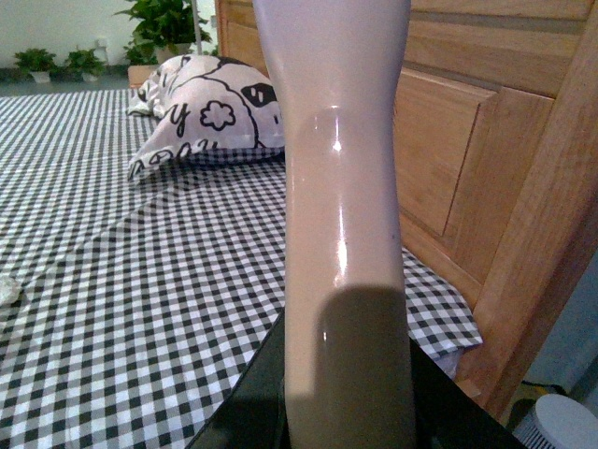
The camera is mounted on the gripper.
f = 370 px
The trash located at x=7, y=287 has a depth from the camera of 46 cm.
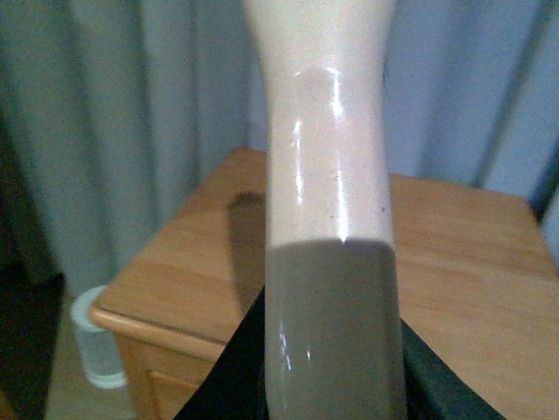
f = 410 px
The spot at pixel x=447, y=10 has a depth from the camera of 53 cm.
